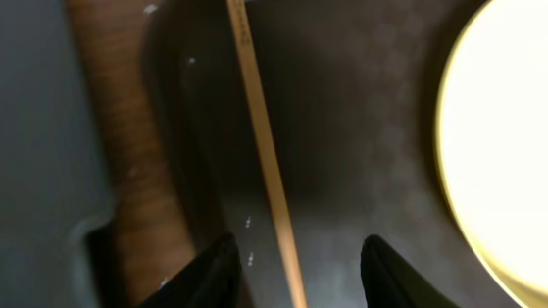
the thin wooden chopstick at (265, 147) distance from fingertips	74 millimetres.
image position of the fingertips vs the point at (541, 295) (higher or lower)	Higher.
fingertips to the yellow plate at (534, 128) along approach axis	86 millimetres.
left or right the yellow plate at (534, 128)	Right.
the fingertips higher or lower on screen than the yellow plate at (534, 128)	Lower.
